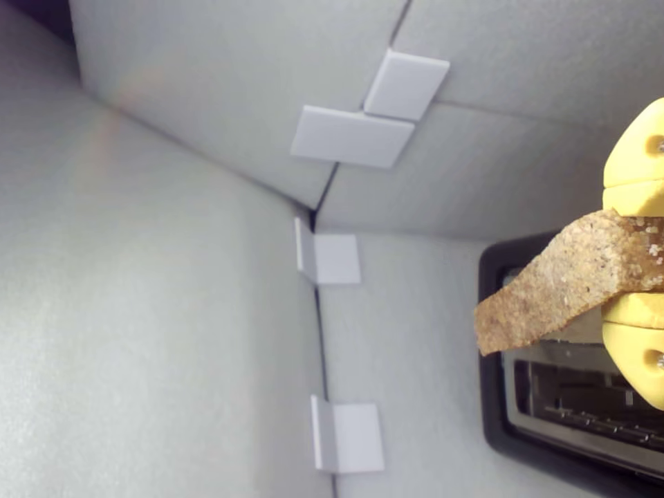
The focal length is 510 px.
Operator: How far does the spot at pixel (571, 456) lie from the point of view of this shot? Give it in inches. Leave out the unit.
Robot: 18.8
Operator: How far does the spot at pixel (116, 152) lie from the point of view of this shot? Give it in inches. Leave out the unit.
Robot: 19.3
Operator: How far does the spot at pixel (516, 35) lie from the point of view of this shot? Give it in inches. Leave out the unit.
Robot: 18.9
Operator: How far does the spot at pixel (94, 211) lie from the point of view of this shot? Give it in inches. Leave out the unit.
Robot: 17.3
Operator: How far does the spot at pixel (327, 413) lie from the point of view of this shot? Give it in inches. Leave out the unit.
Robot: 23.1
Operator: How far does the spot at pixel (611, 59) lie from the point of view of this shot? Give it in inches. Leave out the unit.
Robot: 20.0
Operator: I'd like the distance from the camera to the spot at pixel (584, 32). Give it in inches. Leave out the unit.
Robot: 18.9
Operator: Find the distance between the spot at pixel (516, 35) and the spot at pixel (571, 456). Give it in inches. Leave out the unit.
Robot: 15.3
